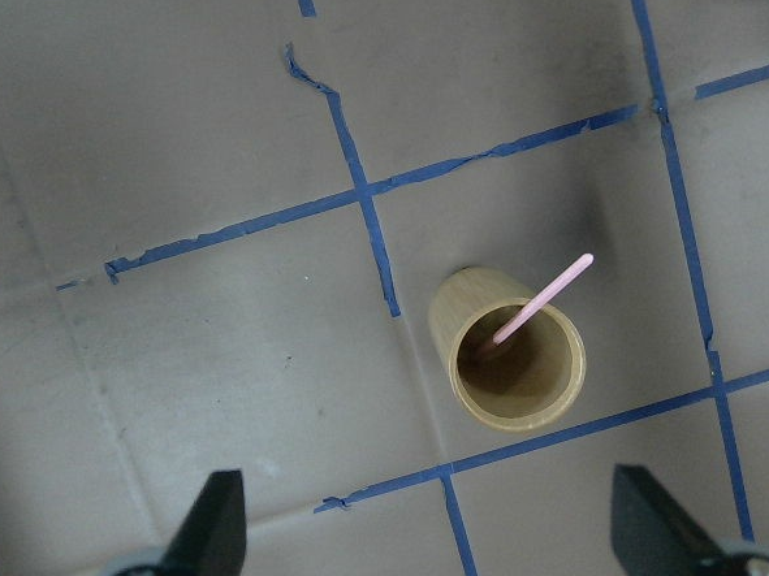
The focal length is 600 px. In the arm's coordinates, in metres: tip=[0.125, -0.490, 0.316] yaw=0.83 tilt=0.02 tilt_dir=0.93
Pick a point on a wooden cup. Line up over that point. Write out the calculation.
Wooden cup: pixel (517, 390)
Where the gripper would land: (390, 301)
Error right in the picture ≈ 0.082 m
Error up in the picture ≈ -0.051 m
Picture right, in the arm's axes = (cos(yaw), sin(yaw)) = (cos(0.83), sin(0.83)) = (0.675, 0.738)
Picture up, in the arm's axes = (-sin(yaw), cos(yaw)) = (-0.738, 0.675)
Move = error right * picture right + error up * picture up = 0.082 * (0.675, 0.738) + (-0.051) * (-0.738, 0.675) = (0.093, 0.026) m
Goal = tip + move = (0.125, -0.490) + (0.093, 0.026) = (0.218, -0.464) m
Length of the move = sqrt(0.093^2 + 0.026^2) = 0.097 m
Lined up before moving (within 0.02 m)? 0.097 >= 0.02, so no
